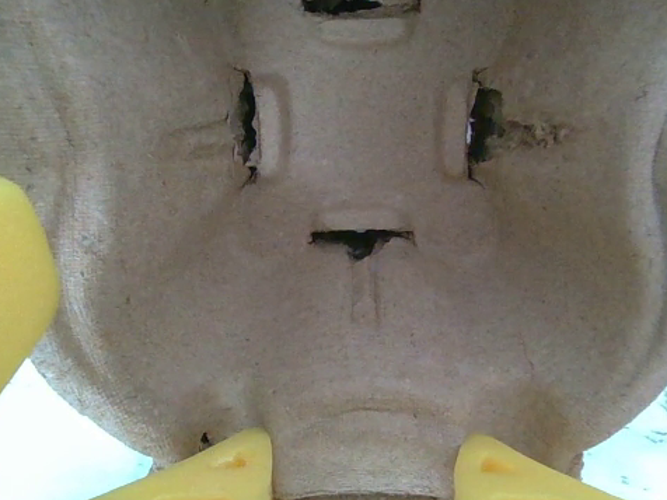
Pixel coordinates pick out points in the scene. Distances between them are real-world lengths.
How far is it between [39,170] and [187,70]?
0.103 ft

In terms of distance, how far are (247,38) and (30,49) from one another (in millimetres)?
41

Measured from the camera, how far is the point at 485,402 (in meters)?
0.090

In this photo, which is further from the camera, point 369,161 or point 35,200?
point 369,161

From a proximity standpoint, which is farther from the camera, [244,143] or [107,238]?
[244,143]

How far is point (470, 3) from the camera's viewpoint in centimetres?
9.9

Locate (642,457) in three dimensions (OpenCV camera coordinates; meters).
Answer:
(0.098, 0.066, 0.168)

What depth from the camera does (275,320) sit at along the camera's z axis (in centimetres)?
10.2

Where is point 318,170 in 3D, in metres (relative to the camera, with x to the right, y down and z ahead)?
(-0.003, -0.016, 0.112)

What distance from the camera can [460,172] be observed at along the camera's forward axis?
0.366ft

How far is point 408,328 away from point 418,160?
3.5 centimetres

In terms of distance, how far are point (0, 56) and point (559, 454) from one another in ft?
0.321

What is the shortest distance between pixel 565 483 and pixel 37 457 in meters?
0.169

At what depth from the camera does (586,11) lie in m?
0.081

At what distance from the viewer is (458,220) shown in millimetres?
111

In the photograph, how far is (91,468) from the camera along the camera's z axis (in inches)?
7.06

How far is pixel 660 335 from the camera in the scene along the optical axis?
0.078 meters

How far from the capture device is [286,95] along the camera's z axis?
0.352 ft

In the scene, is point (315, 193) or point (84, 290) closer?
point (84, 290)

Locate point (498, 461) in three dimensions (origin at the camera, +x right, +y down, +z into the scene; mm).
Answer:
(24, 31, 79)

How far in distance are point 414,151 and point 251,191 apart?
34mm
